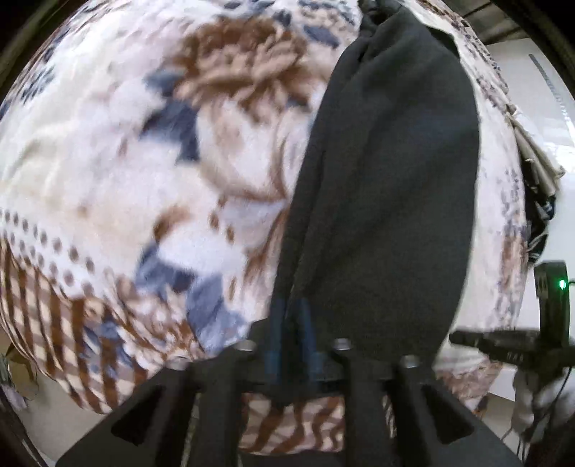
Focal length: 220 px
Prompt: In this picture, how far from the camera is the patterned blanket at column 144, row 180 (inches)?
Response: 5.2

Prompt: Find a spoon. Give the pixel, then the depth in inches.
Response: spoon not found

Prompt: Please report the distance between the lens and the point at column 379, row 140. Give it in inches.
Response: 7.4

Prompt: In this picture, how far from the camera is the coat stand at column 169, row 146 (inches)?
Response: not visible

